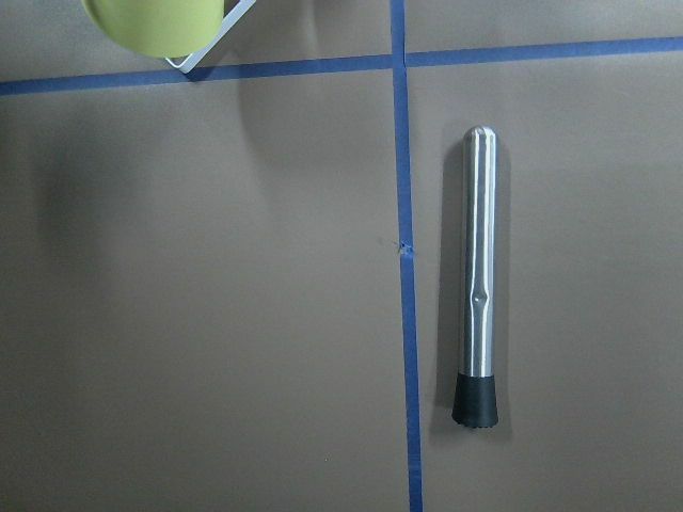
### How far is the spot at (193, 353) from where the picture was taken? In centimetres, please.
37.5 cm.

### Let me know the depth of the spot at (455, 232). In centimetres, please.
35.8 cm.

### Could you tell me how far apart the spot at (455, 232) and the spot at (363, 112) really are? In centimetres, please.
10.8 cm.

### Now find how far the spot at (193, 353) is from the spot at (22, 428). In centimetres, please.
15.1 cm.

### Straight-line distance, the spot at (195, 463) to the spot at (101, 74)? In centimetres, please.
30.0 cm.

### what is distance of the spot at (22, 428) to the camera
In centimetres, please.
38.6 cm.

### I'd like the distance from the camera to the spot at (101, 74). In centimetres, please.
36.1 cm.

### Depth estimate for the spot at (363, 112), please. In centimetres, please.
35.5 cm.

